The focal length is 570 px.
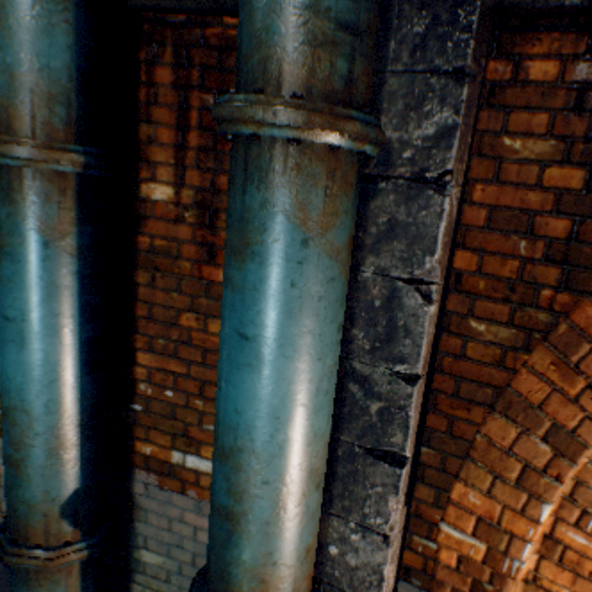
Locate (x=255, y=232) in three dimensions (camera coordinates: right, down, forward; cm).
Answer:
(-14, -22, 219)

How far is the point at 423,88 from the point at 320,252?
0.73 meters

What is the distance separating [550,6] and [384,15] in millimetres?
607

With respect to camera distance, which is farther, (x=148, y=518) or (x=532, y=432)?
(x=148, y=518)

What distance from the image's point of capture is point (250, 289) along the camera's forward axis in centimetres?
223

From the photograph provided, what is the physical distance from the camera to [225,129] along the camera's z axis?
7.21 feet

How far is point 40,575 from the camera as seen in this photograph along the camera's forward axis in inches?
121

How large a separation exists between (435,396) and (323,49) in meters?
1.45

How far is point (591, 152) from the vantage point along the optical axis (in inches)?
80.8

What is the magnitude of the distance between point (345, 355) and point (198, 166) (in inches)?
49.0

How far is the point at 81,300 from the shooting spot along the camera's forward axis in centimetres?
289

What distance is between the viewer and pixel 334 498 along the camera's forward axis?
2.62m

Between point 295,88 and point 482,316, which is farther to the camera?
point 482,316

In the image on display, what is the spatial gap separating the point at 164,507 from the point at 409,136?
99.8 inches

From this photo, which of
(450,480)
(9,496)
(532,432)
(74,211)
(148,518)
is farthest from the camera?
(148,518)

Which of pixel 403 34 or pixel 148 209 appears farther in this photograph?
pixel 148 209

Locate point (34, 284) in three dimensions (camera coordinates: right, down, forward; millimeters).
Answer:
(-1169, -32, 2791)

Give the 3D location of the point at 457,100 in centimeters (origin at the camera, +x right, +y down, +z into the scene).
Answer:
(61, -71, 216)

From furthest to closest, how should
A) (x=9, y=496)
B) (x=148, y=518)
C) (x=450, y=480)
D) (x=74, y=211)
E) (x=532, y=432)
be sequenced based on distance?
(x=148, y=518) > (x=9, y=496) > (x=74, y=211) > (x=450, y=480) > (x=532, y=432)

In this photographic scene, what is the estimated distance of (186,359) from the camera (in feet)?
10.6

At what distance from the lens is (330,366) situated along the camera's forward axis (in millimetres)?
2354

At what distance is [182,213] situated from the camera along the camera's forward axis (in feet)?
10.2

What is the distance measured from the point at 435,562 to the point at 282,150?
187cm
